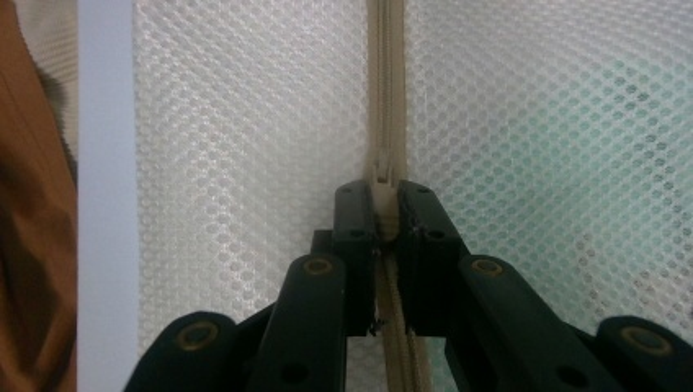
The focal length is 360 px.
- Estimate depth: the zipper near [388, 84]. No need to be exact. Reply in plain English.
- Judging by eye, the zipper near [388, 84] is 4 inches from the camera.
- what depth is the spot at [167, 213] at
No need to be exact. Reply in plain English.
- The spot at [167, 213] sits 5 inches from the camera.
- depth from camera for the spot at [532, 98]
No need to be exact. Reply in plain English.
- Judging by eye, the spot at [532, 98] is 5 inches from the camera.
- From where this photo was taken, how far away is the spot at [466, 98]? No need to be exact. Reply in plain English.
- The range from the camera to the spot at [466, 98] is 5 inches.
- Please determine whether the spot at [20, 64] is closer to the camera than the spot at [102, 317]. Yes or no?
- no
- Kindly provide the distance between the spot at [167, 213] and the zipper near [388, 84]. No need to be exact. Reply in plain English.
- The straight-line distance between the spot at [167, 213] and the zipper near [388, 84] is 3 inches.
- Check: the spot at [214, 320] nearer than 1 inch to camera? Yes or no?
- no
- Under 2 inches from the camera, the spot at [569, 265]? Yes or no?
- no
